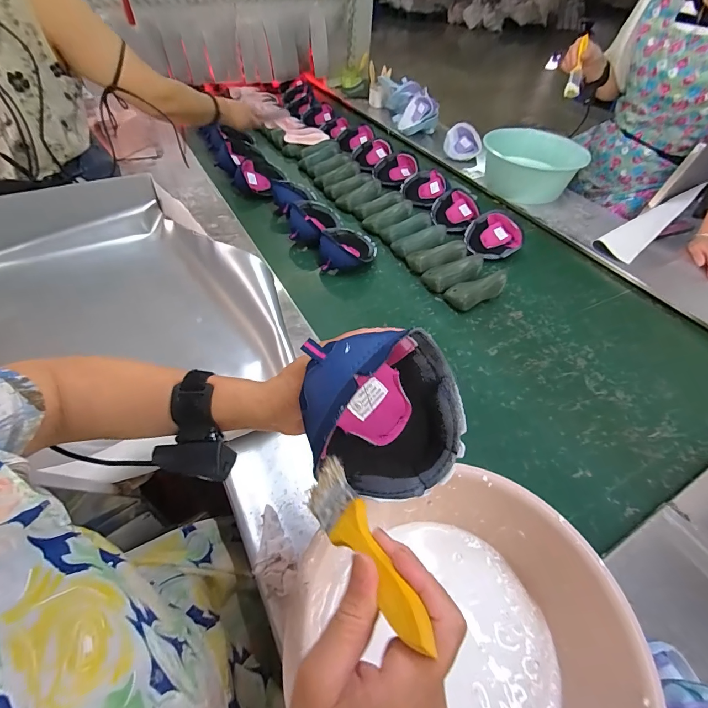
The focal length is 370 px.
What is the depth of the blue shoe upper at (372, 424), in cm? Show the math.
Edges: (383, 329), (382, 500)
Actual size ≈ 14.9 cm
Apparent size = √((383 - 382)² + (500 - 329)²) = 171 px
Distance from the camera = focal length × actual size / apparent size = 370 × 14.9 / 171 = 32.2 cm
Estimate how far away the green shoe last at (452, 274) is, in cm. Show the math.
Edges: (424, 285), (483, 260)
Actual size ≈ 15.4 cm
Apparent size = √((483 - 424)² + (285 - 260)²) = 64 px
Distance from the camera = focal length × actual size / apparent size = 370 × 15.4 / 64 = 89.0 cm
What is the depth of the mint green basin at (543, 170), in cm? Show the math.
Edges: (485, 160), (590, 160)
Actual size ≈ 33.7 cm
Apparent size = 590 - 485 = 105 px
Distance from the camera = focal length × actual size / apparent size = 370 × 33.7 / 105 = 118.8 cm
